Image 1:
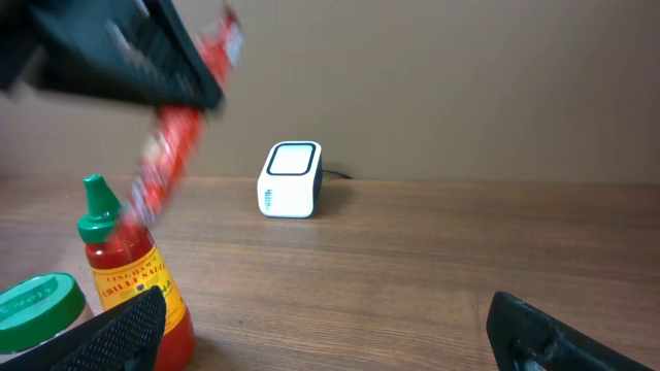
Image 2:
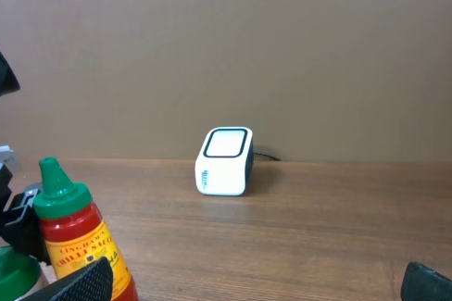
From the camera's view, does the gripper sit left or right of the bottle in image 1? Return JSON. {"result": "right"}
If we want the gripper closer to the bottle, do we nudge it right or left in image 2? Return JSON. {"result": "left"}
